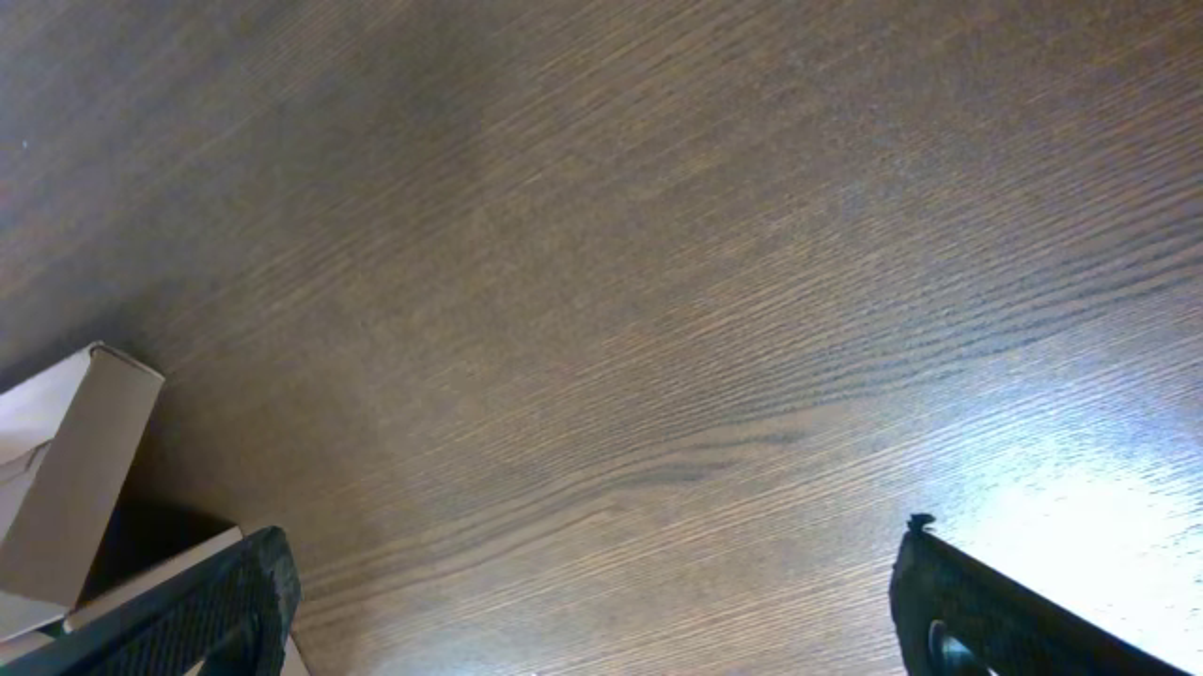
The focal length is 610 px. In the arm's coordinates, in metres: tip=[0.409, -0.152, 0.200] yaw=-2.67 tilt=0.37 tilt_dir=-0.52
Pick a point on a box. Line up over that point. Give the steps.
Box: at (78, 410)
Going straight down, the gripper lands at: (687, 357)
Offset right in the picture: about -0.304 m
Offset up in the picture: about -0.031 m
Picture right, in the arm's axes = (cos(yaw), sin(yaw)) = (cos(-2.67), sin(-2.67)) = (-0.891, -0.454)
Picture up, in the arm's axes = (-sin(yaw), cos(yaw)) = (0.454, -0.891)
Move = offset right * picture right + offset up * picture up = -0.304 * (-0.891, -0.454) + (-0.031) * (0.454, -0.891) = (0.257, 0.166) m
New position = tip + move = (0.409, -0.152) + (0.257, 0.166) = (0.666, 0.014) m
Length of the move = sqrt(0.257^2 + 0.166^2) = 0.306 m
Already lined up (within 0.02 m)? 0.306 >= 0.02, so no
